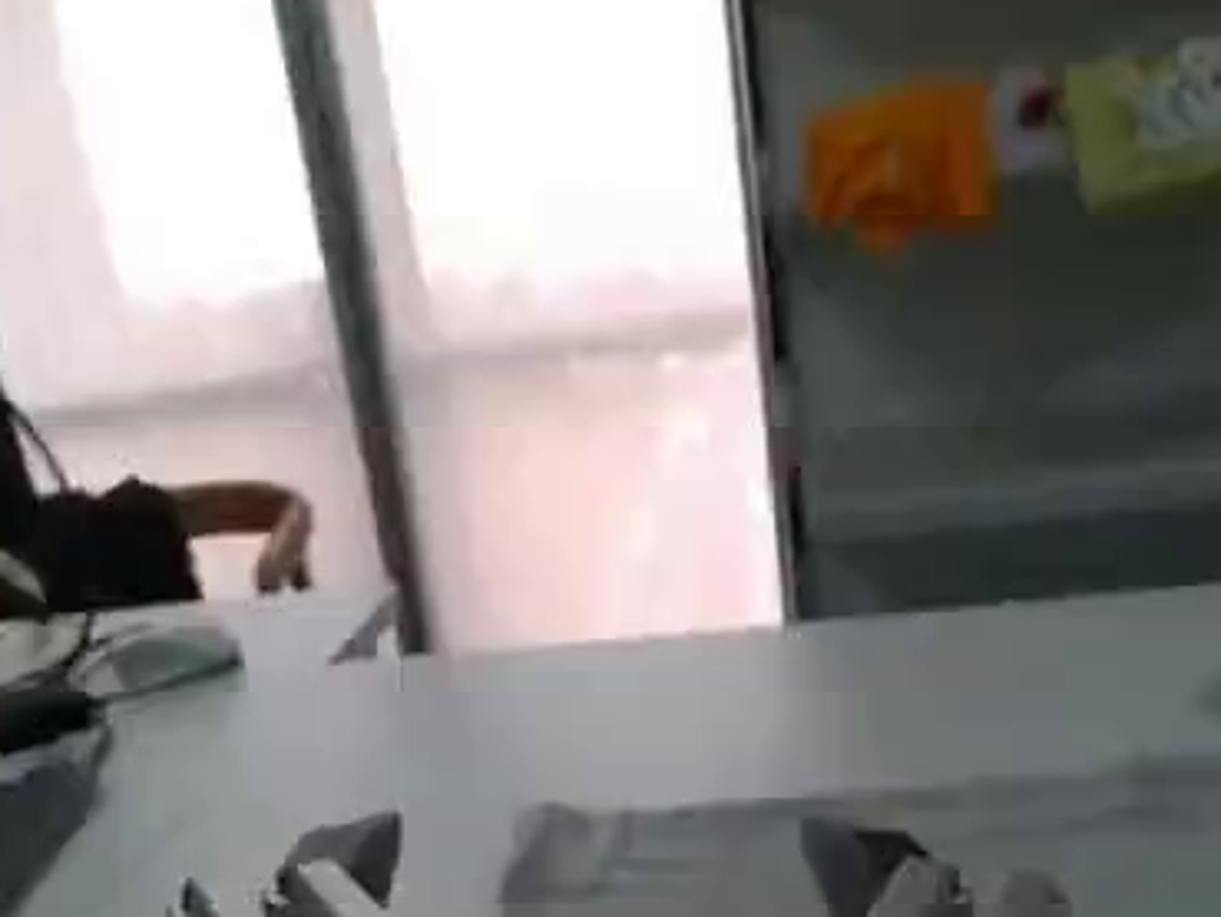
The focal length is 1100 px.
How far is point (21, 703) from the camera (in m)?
0.740
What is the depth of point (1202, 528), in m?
1.493
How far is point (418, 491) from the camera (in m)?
1.971
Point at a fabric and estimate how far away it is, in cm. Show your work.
Pixel: (1173, 117)
Endpoints: (1161, 59), (1190, 184)
Apparent span = √((1190 − 1161)² + (184 − 59)²) = 128 px
Physical span ≈ 12.7 cm
Depth = focal length × physical span ÷ apparent span = 1100 × 12.7 ÷ 128 = 109.1 cm
